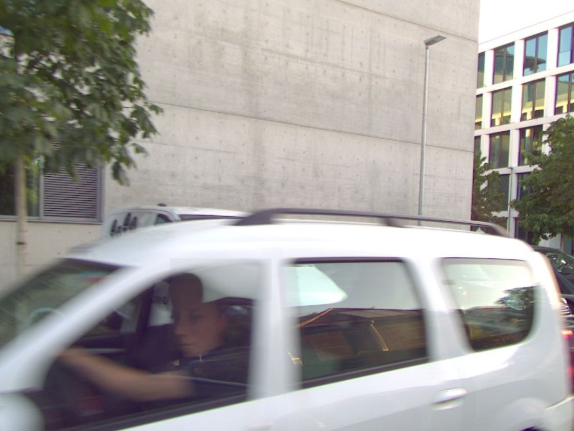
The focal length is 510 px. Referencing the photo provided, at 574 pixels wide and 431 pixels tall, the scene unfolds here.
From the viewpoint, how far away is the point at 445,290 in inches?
140

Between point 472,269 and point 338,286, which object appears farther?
point 472,269

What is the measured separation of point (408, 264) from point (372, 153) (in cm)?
1347

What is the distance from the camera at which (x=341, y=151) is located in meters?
14.9

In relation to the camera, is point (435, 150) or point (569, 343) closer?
point (569, 343)

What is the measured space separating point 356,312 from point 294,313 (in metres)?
0.36

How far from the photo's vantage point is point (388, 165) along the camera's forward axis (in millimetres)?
15865

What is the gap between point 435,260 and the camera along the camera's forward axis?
2.49m

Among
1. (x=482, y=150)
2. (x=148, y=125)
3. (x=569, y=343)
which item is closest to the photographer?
(x=569, y=343)

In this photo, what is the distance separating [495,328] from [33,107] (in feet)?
14.4

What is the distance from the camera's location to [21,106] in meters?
4.58

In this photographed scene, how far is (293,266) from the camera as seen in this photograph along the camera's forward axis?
204 cm

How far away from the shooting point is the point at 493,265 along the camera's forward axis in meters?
2.59

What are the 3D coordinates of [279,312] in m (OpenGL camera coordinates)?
(-0.04, -0.43, -2.33)

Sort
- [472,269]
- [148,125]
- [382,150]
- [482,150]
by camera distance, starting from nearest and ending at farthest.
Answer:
[472,269] → [148,125] → [382,150] → [482,150]

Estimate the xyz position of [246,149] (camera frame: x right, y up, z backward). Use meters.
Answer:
(-1.04, 1.59, -13.26)

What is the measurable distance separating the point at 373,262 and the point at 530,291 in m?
0.96

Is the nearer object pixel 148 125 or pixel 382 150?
pixel 148 125

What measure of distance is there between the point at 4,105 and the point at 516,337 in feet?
14.3

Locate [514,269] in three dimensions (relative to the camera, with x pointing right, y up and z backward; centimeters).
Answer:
(118, -28, -275)

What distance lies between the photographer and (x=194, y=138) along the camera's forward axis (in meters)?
12.4

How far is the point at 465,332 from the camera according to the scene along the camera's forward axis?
2.68m

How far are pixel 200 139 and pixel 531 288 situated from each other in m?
10.6
